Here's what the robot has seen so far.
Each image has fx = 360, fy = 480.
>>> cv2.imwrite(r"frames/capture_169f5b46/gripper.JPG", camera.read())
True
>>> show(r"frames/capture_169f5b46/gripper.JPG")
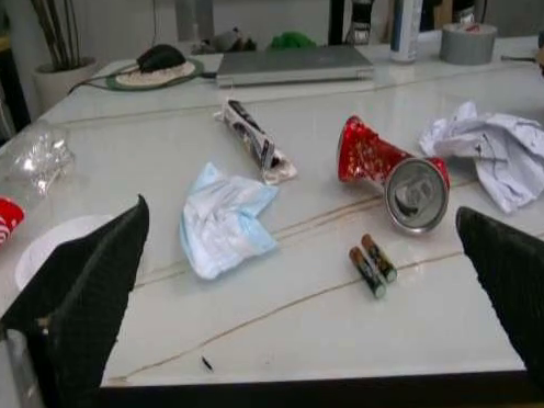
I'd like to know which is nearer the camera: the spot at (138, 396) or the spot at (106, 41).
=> spot at (138, 396)
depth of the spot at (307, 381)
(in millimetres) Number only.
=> 226
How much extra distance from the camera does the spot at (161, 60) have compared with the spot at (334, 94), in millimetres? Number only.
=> 169
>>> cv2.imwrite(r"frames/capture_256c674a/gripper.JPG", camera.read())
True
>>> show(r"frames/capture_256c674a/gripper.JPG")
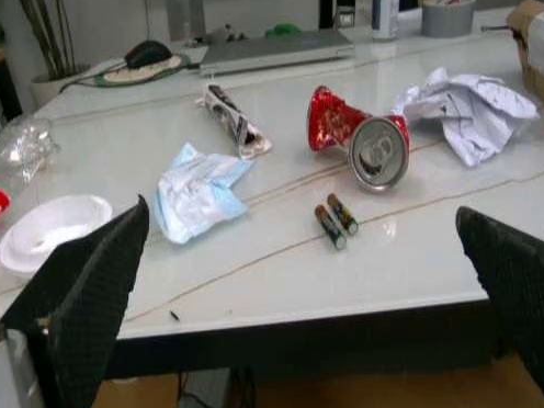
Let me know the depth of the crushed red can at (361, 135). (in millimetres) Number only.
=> 333
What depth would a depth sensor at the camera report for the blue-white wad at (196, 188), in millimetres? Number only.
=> 353
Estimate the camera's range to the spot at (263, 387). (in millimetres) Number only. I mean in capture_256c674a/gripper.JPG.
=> 1138
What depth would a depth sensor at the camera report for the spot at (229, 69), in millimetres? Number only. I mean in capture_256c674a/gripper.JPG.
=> 689
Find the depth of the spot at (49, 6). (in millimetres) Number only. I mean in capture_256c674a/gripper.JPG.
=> 2300
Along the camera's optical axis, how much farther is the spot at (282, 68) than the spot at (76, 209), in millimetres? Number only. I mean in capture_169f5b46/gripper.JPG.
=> 315
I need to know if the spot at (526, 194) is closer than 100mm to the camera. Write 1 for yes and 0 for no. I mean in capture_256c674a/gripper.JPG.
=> 0
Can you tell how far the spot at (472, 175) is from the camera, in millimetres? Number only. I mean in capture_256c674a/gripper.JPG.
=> 349
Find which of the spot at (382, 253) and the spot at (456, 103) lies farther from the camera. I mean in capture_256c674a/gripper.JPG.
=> spot at (456, 103)
